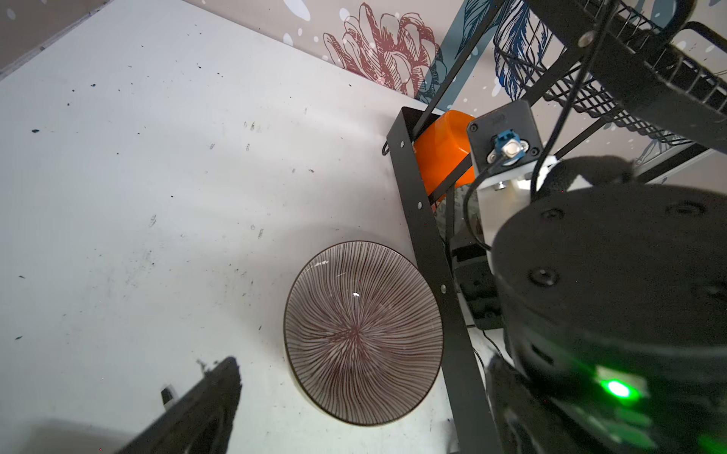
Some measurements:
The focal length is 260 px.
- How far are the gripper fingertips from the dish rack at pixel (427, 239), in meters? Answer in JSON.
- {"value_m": 0.214}
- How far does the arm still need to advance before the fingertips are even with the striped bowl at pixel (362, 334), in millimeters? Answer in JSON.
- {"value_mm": 93}
